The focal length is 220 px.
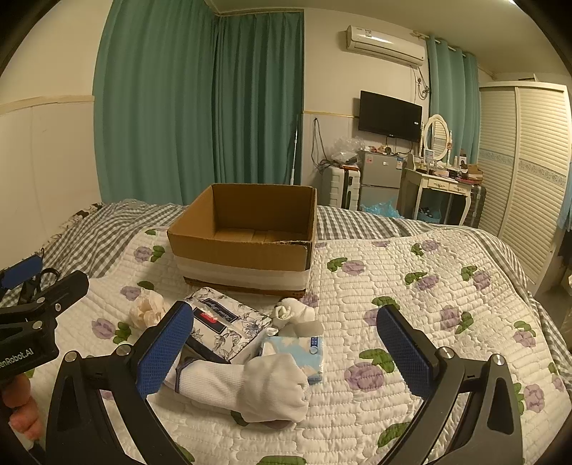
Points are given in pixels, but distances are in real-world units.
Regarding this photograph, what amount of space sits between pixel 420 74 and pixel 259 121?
193.7cm

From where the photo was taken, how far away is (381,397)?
18.4 centimetres

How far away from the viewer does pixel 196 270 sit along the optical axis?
12.89 inches

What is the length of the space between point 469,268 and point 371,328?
0.232 metres

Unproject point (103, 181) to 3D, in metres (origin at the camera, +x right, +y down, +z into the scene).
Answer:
(-0.786, -0.252, 0.688)

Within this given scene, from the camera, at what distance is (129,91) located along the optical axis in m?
0.737

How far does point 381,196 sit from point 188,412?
2035 mm

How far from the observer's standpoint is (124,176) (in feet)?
2.918

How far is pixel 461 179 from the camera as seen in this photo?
1.664 metres

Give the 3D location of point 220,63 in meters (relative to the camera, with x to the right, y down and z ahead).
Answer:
(-0.669, -1.819, 1.664)

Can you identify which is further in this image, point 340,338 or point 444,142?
point 444,142

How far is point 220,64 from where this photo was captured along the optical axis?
1.672m

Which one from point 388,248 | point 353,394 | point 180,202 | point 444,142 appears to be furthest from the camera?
point 444,142

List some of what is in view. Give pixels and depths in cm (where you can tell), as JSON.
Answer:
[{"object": "dressing table", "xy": [439, 186], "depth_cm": 171.5}, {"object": "blue tissue pack", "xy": [298, 352], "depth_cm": 23.0}, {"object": "wardrobe", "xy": [522, 167]}, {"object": "cream scrunchie", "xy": [146, 309], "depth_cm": 23.4}, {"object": "small fridge", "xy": [378, 178], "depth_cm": 178.9}, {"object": "long white sock", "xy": [250, 385], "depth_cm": 17.0}]

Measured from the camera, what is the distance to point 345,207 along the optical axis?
1897 millimetres

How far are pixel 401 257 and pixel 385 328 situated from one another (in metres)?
0.368

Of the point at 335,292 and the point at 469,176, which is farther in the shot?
the point at 469,176

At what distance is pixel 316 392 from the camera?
0.201 metres
